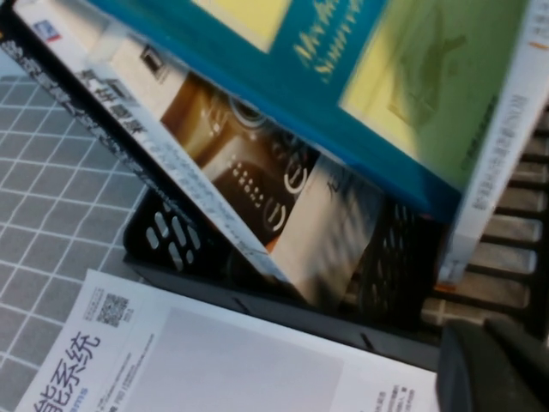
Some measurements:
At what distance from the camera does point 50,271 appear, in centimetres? About 48.9 cm.
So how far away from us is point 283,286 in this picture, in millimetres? Depth: 319 mm.
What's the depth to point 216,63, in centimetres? It's 19.2 cm away.
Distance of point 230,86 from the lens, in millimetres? Its depth is about 200 mm.
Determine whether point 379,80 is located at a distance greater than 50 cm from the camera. No
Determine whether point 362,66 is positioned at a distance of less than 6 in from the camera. No
